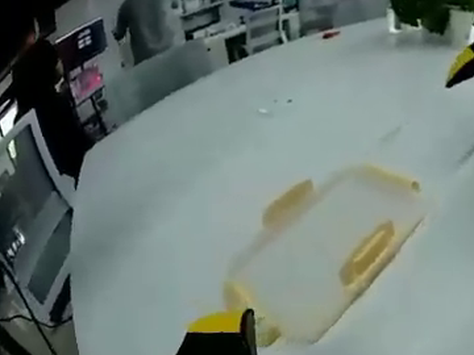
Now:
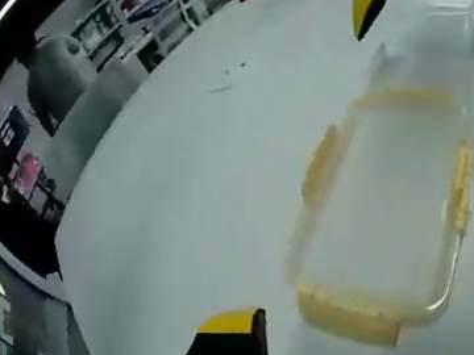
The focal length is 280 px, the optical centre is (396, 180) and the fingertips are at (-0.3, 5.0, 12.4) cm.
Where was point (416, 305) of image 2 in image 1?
[303, 336]
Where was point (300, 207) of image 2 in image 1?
[261, 227]
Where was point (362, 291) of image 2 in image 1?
[272, 309]
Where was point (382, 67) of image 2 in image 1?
[384, 146]
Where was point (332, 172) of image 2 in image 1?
[297, 214]
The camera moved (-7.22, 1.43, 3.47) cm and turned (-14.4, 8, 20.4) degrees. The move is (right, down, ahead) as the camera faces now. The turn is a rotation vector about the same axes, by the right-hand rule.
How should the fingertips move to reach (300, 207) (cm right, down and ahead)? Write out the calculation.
Same point in image 1: (261, 227)
Lens distortion: too large to triangulate
Depth by eye ~ 20.8 cm
Right of the camera ~ -7.4 cm
Down from the camera ~ 2.1 cm
Offset = (right, down, depth) - fingertips = (-7.4, 2.1, 20.8) - (-0.3, 5.0, 12.4) = (-7.1, -2.9, 8.4) cm
Between the fingers? no
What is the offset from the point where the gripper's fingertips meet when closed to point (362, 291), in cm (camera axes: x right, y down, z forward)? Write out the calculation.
Same point in image 1: (272, 309)
Lens distortion: too large to triangulate
Depth by eye ~ 16.5 cm
Right of the camera ~ -2.1 cm
Down from the camera ~ 7.0 cm
Offset = (right, down, depth) - fingertips = (-2.1, 7.0, 16.5) - (-0.3, 5.0, 12.4) = (-1.8, 2.0, 4.1) cm
Between the fingers? no
